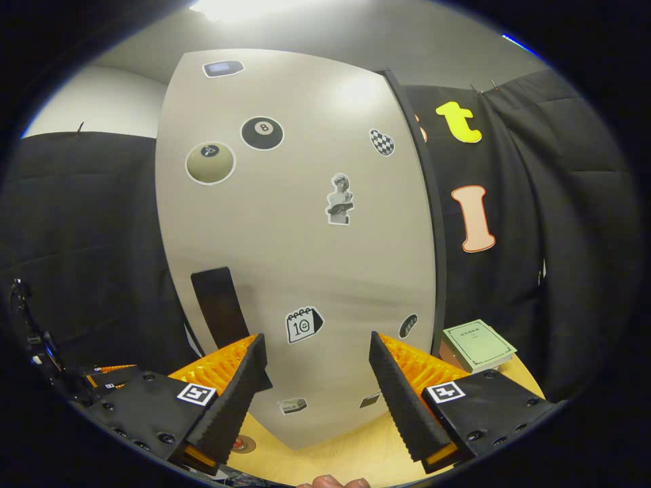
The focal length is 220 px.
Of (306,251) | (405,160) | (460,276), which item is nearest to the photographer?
(306,251)

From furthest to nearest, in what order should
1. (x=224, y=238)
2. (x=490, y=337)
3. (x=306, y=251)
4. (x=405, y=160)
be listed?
(x=490, y=337) → (x=405, y=160) → (x=306, y=251) → (x=224, y=238)

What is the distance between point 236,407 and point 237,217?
0.161 m

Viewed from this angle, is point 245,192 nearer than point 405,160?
Yes

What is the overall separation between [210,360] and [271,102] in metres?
0.268

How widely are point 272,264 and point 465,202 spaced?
860 mm

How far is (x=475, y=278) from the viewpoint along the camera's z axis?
2.486ft

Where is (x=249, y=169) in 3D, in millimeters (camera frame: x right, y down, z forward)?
(-68, -78, 179)

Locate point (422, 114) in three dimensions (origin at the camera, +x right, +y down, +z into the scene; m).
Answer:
(0.438, -0.655, 0.737)

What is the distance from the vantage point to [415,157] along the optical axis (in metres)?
0.303

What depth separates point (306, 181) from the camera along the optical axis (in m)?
0.209

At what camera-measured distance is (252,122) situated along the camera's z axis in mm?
176

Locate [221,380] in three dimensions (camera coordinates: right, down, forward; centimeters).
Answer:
(-5.0, 7.6, 7.7)

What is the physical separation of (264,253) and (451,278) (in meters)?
0.839

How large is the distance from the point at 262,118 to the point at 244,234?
137 millimetres

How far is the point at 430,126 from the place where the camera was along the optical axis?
73.9 cm

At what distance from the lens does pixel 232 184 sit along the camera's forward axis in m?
0.172

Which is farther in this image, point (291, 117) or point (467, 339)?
point (467, 339)

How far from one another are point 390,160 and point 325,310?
23.5cm

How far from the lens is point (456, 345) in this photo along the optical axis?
1.784 ft

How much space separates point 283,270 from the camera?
20.0cm

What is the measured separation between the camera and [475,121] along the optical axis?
2.256 feet
